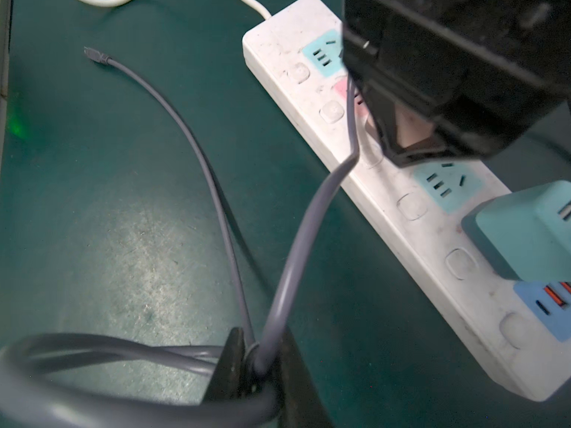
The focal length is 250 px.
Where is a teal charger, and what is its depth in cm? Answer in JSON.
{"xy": [535, 230], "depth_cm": 11.9}
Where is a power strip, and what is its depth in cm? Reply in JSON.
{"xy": [414, 202], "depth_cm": 16.8}
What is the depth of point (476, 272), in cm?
15.4
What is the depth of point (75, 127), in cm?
24.3
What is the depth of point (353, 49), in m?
0.107
